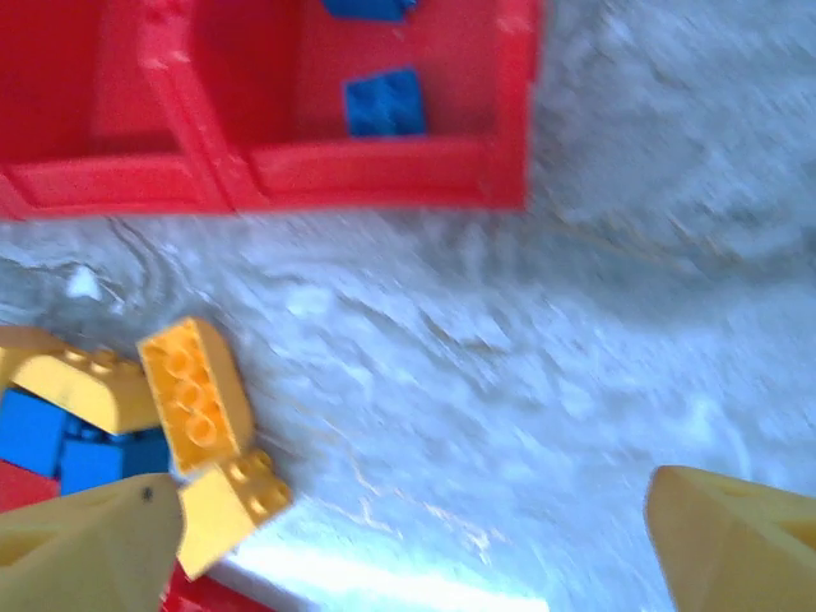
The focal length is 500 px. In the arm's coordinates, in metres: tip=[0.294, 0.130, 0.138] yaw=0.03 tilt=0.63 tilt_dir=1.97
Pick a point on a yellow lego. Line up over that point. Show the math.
Yellow lego: pixel (202, 404)
Going straight down, the gripper lands at: (487, 428)
Error right in the picture ≈ -0.121 m
Error up in the picture ≈ 0.012 m
Picture right, in the arm's axes = (cos(yaw), sin(yaw)) = (cos(0.03), sin(0.03)) = (1.000, 0.030)
Picture up, in the arm's axes = (-sin(yaw), cos(yaw)) = (-0.030, 1.000)
Move = error right × picture right + error up × picture up = -0.121 × (1.000, 0.030) + 0.012 × (-0.030, 1.000) = (-0.121, 0.008) m
Goal = tip + move = (0.294, 0.130) + (-0.121, 0.008) = (0.173, 0.138) m
Length of the move = √((-0.121)² + 0.008²) = 0.121 m
Lined up before the move (within 0.02 m)? 0.121 ≥ 0.02, so no
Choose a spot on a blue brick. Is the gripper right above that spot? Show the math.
Blue brick: pixel (32, 423)
Going straight down, the gripper lands at: (487, 428)
Error right in the picture ≈ -0.204 m
Error up in the picture ≈ 0.003 m
Picture right, in the arm's axes = (cos(yaw), sin(yaw)) = (cos(0.03), sin(0.03)) = (1.000, 0.030)
Picture up, in the arm's axes = (-sin(yaw), cos(yaw)) = (-0.030, 1.000)
Move = error right × picture right + error up × picture up = -0.204 × (1.000, 0.030) + 0.003 × (-0.030, 1.000) = (-0.204, -0.003) m
Goal = tip + move = (0.294, 0.130) + (-0.204, -0.003) = (0.090, 0.127) m
Length of the move = √((-0.204)² + (-0.003)²) = 0.204 m
Lined up (within 0.02 m)? 0.204 ≥ 0.02, so no
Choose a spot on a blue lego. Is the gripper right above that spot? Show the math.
Blue lego: pixel (384, 102)
Going straight down, the gripper lands at: (487, 428)
Error right in the picture ≈ -0.034 m
Error up in the picture ≈ 0.135 m
Picture right, in the arm's axes = (cos(yaw), sin(yaw)) = (cos(0.03), sin(0.03)) = (1.000, 0.030)
Picture up, in the arm's axes = (-sin(yaw), cos(yaw)) = (-0.030, 1.000)
Move = error right × picture right + error up × picture up = -0.034 × (1.000, 0.030) + 0.135 × (-0.030, 1.000) = (-0.038, 0.134) m
Goal = tip + move = (0.294, 0.130) + (-0.038, 0.134) = (0.256, 0.264) m
Length of the move = √((-0.038)² + 0.134²) = 0.139 m
Lined up (within 0.02 m)? 0.139 ≥ 0.02, so no
